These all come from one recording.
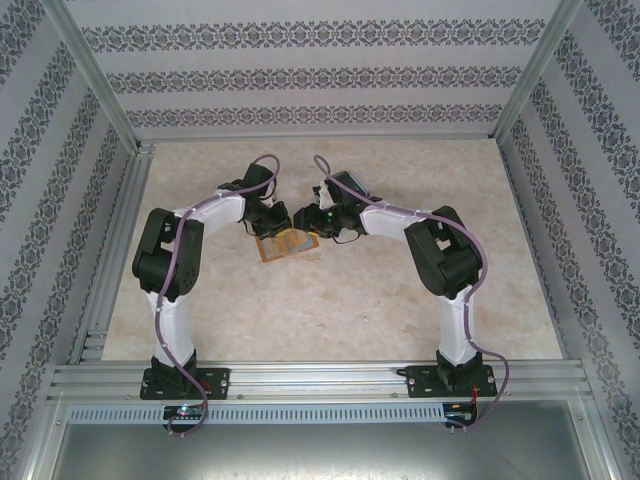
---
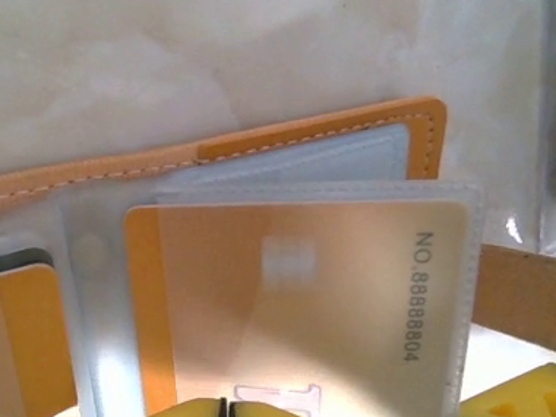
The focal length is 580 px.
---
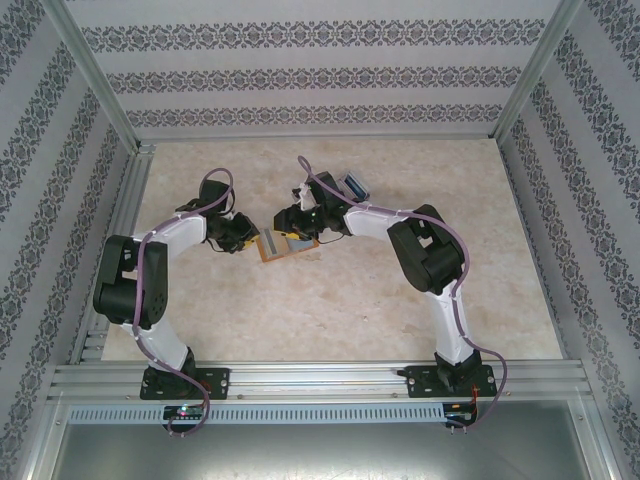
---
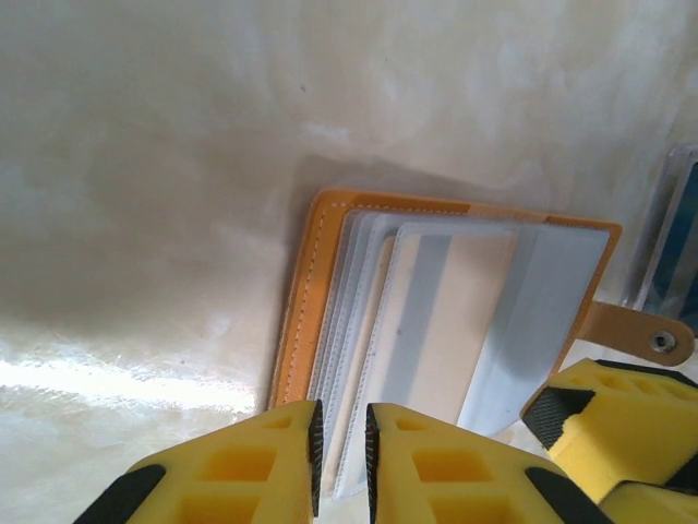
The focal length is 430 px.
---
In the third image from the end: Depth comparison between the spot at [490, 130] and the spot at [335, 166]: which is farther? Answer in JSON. {"result": "spot at [490, 130]"}
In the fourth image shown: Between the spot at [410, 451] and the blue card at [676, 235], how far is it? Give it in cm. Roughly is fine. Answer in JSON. {"result_cm": 22}
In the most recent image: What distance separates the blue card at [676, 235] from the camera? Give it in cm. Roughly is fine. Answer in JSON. {"result_cm": 22}
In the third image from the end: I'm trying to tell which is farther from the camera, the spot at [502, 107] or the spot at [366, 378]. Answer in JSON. {"result": "spot at [502, 107]"}
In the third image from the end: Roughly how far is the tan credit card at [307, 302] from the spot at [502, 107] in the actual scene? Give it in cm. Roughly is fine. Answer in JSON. {"result_cm": 9}
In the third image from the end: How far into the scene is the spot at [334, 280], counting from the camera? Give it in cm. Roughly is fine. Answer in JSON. {"result_cm": 9}
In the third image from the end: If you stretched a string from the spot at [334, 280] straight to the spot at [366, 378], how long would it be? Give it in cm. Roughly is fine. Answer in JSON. {"result_cm": 2}
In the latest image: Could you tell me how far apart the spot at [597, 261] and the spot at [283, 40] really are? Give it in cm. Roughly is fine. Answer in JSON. {"result_cm": 16}
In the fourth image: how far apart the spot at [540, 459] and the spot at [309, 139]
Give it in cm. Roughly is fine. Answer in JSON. {"result_cm": 8}
